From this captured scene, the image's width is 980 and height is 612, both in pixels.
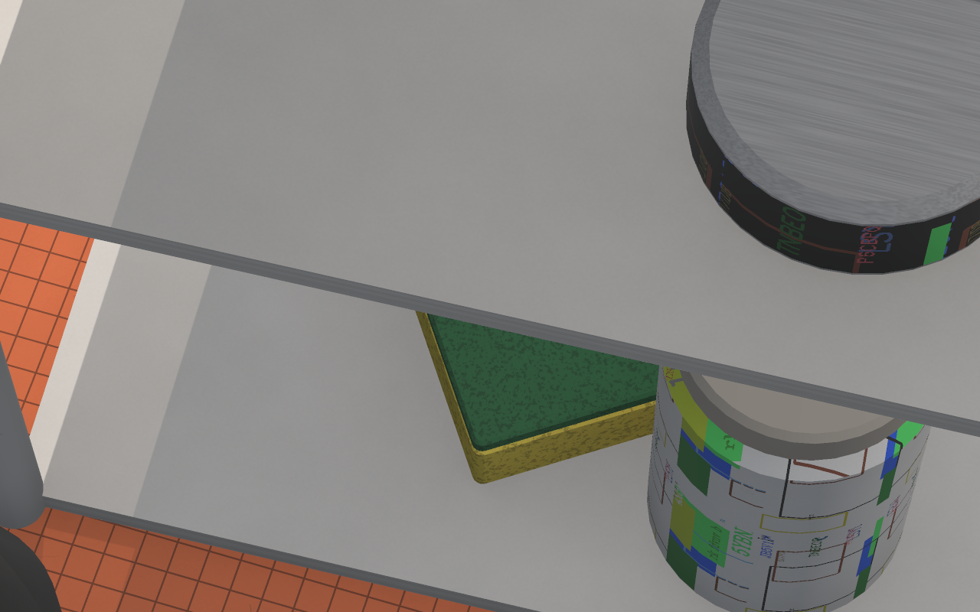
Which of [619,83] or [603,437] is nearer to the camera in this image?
[619,83]

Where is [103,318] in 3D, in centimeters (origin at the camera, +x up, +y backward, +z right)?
(-0.4, -107.6, -11.5)

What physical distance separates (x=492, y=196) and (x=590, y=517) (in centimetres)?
19.8

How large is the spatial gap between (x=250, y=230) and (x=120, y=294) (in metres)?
0.22

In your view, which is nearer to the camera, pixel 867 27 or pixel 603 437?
pixel 867 27

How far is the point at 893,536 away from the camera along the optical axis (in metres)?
1.01

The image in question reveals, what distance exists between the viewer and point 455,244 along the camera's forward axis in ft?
2.85

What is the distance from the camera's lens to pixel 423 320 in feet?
3.48

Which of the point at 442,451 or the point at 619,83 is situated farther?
the point at 442,451

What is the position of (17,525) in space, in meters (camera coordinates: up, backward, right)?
(-0.064, -1.055, -0.138)

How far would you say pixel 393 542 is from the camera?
3.430ft

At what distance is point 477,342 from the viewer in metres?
1.04

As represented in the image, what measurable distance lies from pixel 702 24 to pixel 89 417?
0.933 feet

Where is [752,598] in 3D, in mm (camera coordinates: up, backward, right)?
(-82, -1015, 74)

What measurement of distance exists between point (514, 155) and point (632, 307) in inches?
1.95

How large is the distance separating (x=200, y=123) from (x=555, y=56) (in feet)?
0.29

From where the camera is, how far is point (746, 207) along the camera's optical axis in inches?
33.60

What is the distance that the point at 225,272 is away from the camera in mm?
1082

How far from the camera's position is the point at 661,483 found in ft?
3.28

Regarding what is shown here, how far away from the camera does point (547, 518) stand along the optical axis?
1.05 m

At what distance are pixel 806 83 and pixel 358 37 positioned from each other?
117mm
